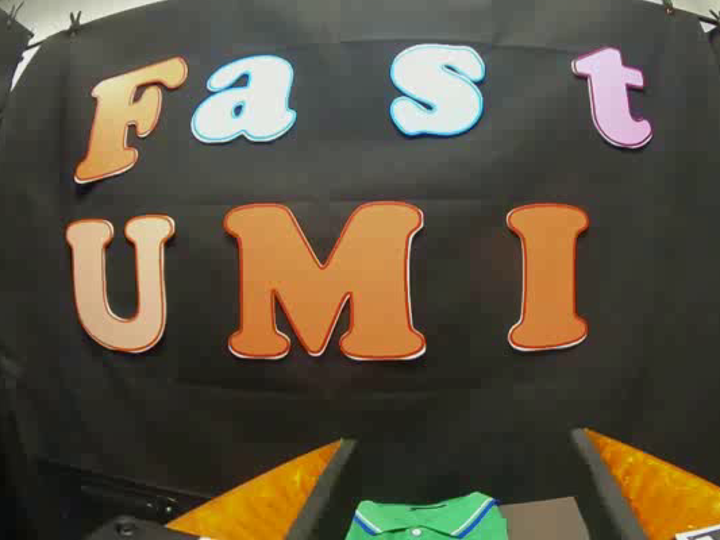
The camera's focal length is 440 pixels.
Question: Quick one: depth of point 138,299? Use centimetres.
Answer: 86.2

Question: Point 384,266 is how far from the camera? Use centimetres.
Answer: 81.7

Question: Find the depth of point 638,43. Use centimetres.
Answer: 82.3

Question: Distance of point 334,420 from the lens? Use centimetres.
Answer: 80.8

Question: Estimate how far from the lens point 157,440 is. Use centimetres.
Answer: 83.8

Question: Depth reading at point 265,466? Use centimetres.
Answer: 80.7

